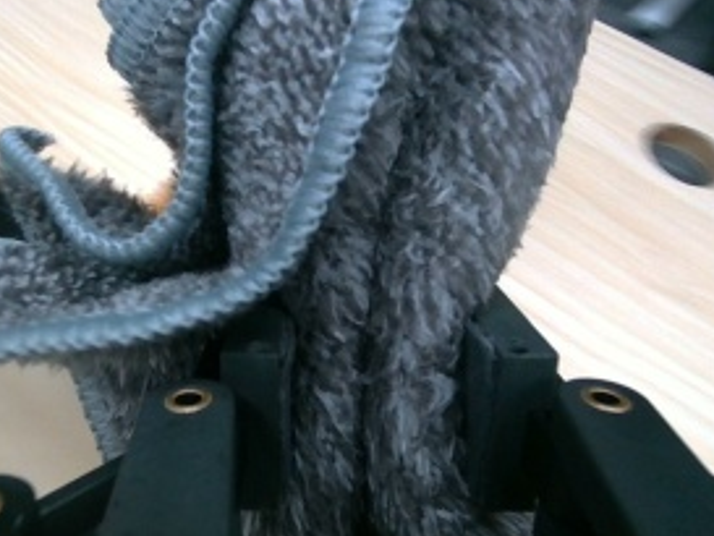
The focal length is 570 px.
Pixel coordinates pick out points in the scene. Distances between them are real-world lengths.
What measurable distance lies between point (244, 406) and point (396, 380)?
2.3cm

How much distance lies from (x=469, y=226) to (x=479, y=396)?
2.4cm

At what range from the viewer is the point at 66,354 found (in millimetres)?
77

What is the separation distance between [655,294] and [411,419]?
25.4 centimetres

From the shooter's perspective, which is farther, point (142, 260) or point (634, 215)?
point (634, 215)

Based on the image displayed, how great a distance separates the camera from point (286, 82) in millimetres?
77

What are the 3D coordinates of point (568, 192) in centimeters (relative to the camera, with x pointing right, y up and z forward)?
(11.6, 4.2, 32.3)

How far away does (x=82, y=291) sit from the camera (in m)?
0.085

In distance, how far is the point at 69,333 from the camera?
0.076m

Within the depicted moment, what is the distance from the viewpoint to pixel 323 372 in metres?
0.087

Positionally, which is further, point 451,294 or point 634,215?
point 634,215

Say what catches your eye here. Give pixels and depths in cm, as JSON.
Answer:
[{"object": "grey fuzzy cloth", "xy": [375, 155], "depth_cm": 8.0}]

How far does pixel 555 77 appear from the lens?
0.081m

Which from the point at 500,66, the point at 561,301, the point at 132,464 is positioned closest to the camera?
the point at 132,464

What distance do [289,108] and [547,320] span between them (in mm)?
229

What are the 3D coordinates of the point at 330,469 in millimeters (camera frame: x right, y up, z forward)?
(-4, -31, 86)

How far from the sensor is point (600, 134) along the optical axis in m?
0.353

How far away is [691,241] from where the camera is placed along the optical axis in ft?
1.041
